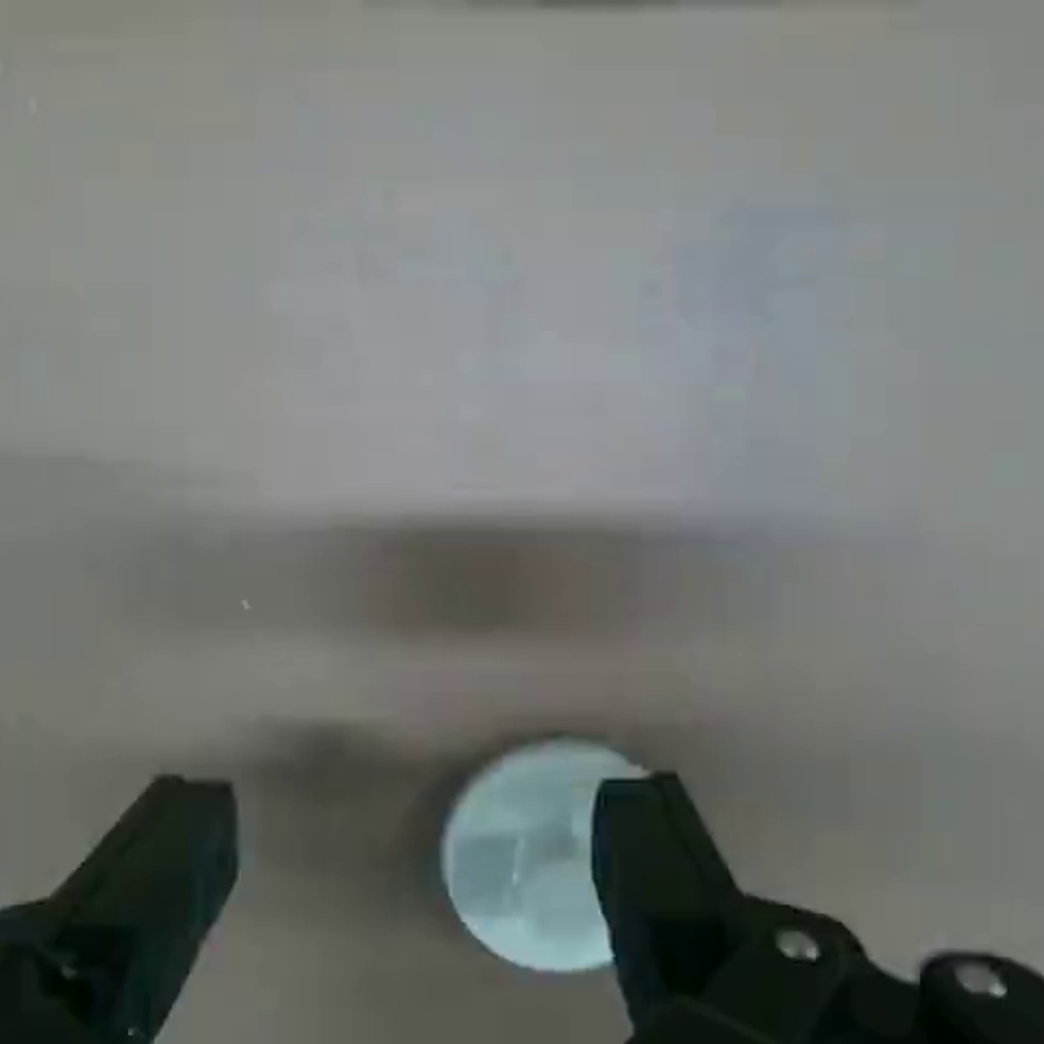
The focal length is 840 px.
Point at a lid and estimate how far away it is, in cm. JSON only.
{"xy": [527, 855], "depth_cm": 22.0}
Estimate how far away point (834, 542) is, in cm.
21.2
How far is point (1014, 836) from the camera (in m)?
0.217
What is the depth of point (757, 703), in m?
0.217
